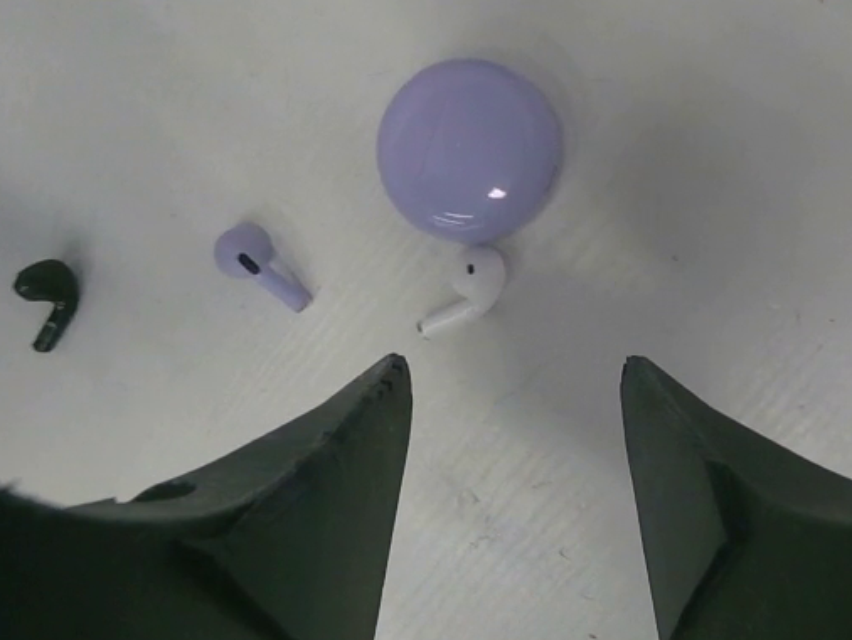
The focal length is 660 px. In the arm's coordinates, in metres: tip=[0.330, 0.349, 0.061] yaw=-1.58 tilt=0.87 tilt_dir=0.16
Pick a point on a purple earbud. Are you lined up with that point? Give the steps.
Purple earbud: pixel (244, 253)
Spot straight below the gripper: (545, 350)
Error right in the picture ≈ -0.088 m
Error up in the picture ≈ 0.028 m
Picture right, in the arm's axes = (cos(yaw), sin(yaw)) = (cos(-1.58), sin(-1.58)) = (-0.009, -1.000)
Picture up, in the arm's axes = (-sin(yaw), cos(yaw)) = (1.000, -0.009)
Move = error right × picture right + error up × picture up = -0.088 × (-0.009, -1.000) + 0.028 × (1.000, -0.009) = (0.029, 0.088) m
Target = tip + move = (0.330, 0.349) + (0.029, 0.088) = (0.359, 0.437) m
Distance to move = √(0.029² + 0.088²) = 0.093 m
Lined up (within 0.02 m)? 0.093 ≥ 0.02, so no
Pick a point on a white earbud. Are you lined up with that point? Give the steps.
White earbud: pixel (477, 280)
Spot straight below the gripper: (545, 350)
Error right in the picture ≈ -0.018 m
Error up in the picture ≈ 0.020 m
Picture right, in the arm's axes = (cos(yaw), sin(yaw)) = (cos(-1.58), sin(-1.58)) = (-0.009, -1.000)
Picture up, in the arm's axes = (-sin(yaw), cos(yaw)) = (1.000, -0.009)
Move = error right × picture right + error up × picture up = -0.018 × (-0.009, -1.000) + 0.020 × (1.000, -0.009) = (0.020, 0.018) m
Target = tip + move = (0.330, 0.349) + (0.020, 0.018) = (0.350, 0.367) m
Distance to move = √(0.020² + 0.018²) = 0.027 m
Lined up (within 0.02 m)? 0.027 ≥ 0.02, so no
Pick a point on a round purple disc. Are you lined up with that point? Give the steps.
Round purple disc: pixel (470, 135)
Spot straight below the gripper: (545, 350)
Error right in the picture ≈ -0.018 m
Error up in the picture ≈ 0.058 m
Picture right, in the arm's axes = (cos(yaw), sin(yaw)) = (cos(-1.58), sin(-1.58)) = (-0.009, -1.000)
Picture up, in the arm's axes = (-sin(yaw), cos(yaw)) = (1.000, -0.009)
Move = error right × picture right + error up × picture up = -0.018 × (-0.009, -1.000) + 0.058 × (1.000, -0.009) = (0.058, 0.017) m
Target = tip + move = (0.330, 0.349) + (0.058, 0.017) = (0.388, 0.366) m
Distance to move = √(0.058² + 0.017²) = 0.060 m
Lined up (within 0.02 m)? 0.060 ≥ 0.02, so no
